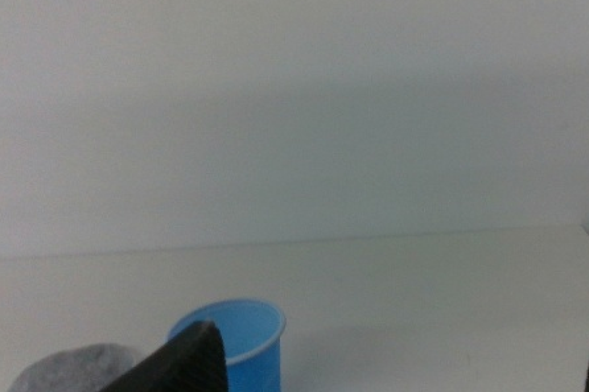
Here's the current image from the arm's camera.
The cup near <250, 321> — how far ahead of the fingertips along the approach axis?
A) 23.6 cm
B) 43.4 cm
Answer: A
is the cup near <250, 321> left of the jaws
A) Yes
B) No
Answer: A
